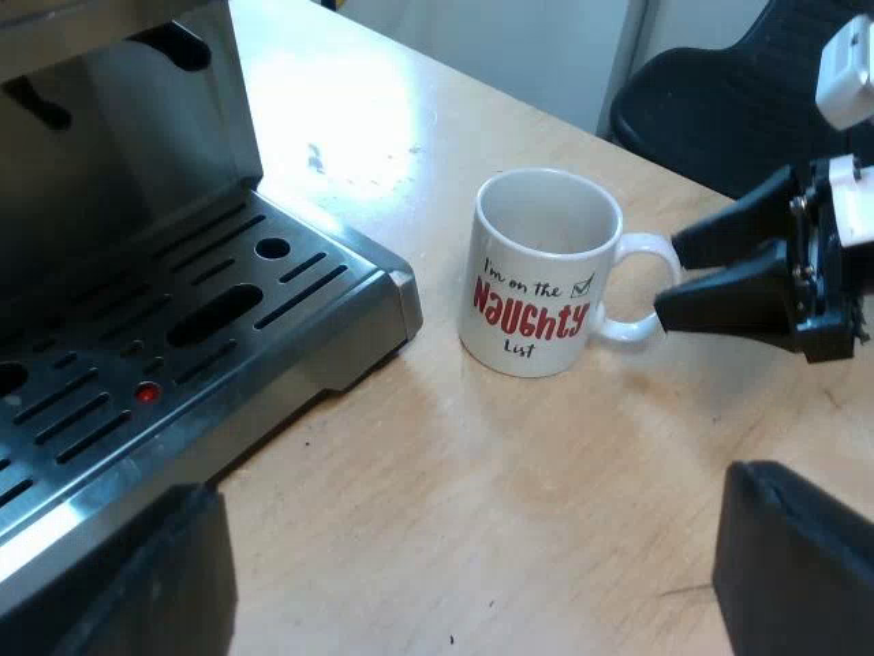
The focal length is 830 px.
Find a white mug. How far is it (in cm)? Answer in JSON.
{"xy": [536, 274], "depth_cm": 41.9}
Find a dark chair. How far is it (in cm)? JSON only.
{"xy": [710, 96], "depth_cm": 113.0}
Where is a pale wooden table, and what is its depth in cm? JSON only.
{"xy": [546, 492], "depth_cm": 43.2}
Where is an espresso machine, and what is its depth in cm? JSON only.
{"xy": [130, 192], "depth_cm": 43.1}
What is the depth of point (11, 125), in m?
0.355
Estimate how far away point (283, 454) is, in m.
0.431
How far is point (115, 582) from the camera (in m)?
0.087
